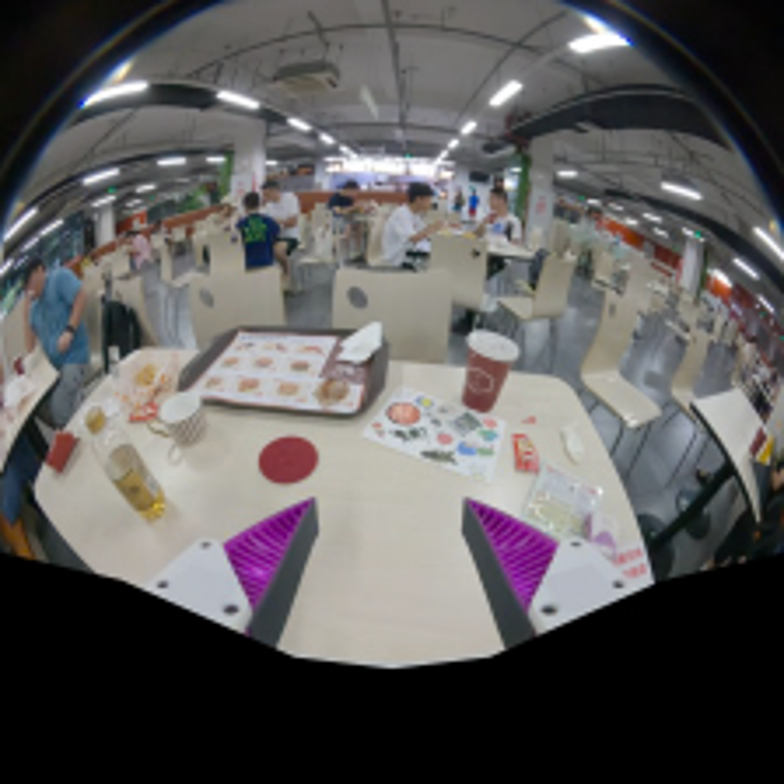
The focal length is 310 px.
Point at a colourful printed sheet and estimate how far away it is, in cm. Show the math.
Position in the image: (439, 432)
Opposite edges: (384, 411), (499, 453)
Size in the image = sqrt((499 - 384)^2 + (453 - 411)^2) = 122 px
Physical size: about 20.3 cm
Depth = focal length * physical size / size in the image = 310 * 20.3 / 122 = 51.6 cm
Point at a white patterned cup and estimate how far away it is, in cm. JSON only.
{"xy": [183, 414], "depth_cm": 39.1}
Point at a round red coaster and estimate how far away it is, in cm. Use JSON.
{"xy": [288, 460], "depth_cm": 42.0}
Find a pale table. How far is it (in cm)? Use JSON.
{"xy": [369, 526], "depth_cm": 34.7}
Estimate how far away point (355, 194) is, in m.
3.852
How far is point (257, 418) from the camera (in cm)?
48.1
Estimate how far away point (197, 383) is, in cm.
54.2
